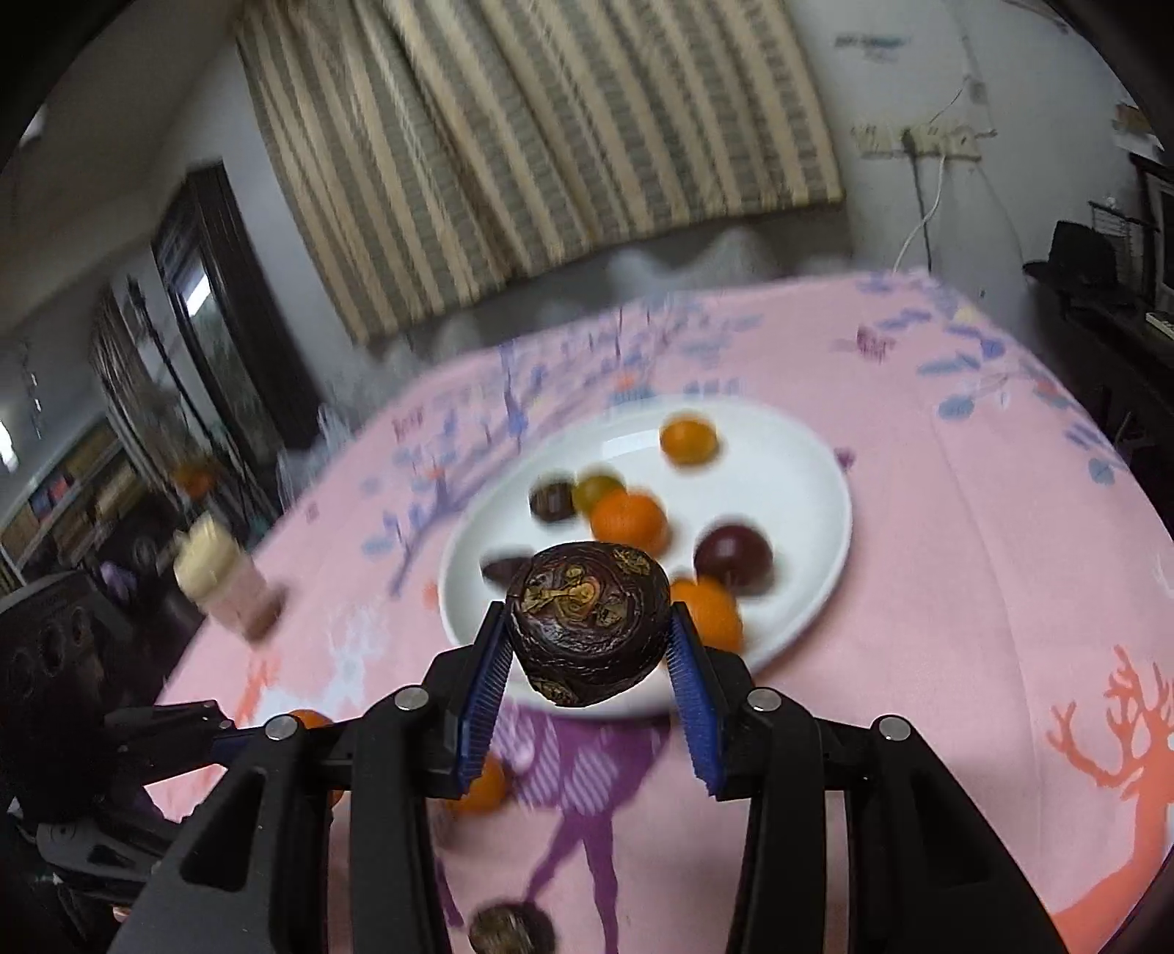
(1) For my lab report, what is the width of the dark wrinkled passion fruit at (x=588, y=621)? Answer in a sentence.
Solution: A grasp on the dark wrinkled passion fruit at (x=588, y=621) requires a jaw opening of about 4.1 cm.
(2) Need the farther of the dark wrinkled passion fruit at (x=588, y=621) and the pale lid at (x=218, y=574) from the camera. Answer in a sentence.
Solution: Comparing the pale lid at (x=218, y=574) and the dark wrinkled passion fruit at (x=588, y=621), the more distant object is the pale lid.
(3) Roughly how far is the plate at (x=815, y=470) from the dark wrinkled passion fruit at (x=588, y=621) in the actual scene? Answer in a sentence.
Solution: In the real scene, the plate at (x=815, y=470) and the dark wrinkled passion fruit at (x=588, y=621) are separated by 20.3 cm, point to point.
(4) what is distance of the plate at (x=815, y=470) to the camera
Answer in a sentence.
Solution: The range from the camera to the plate at (x=815, y=470) is 24.9 cm.
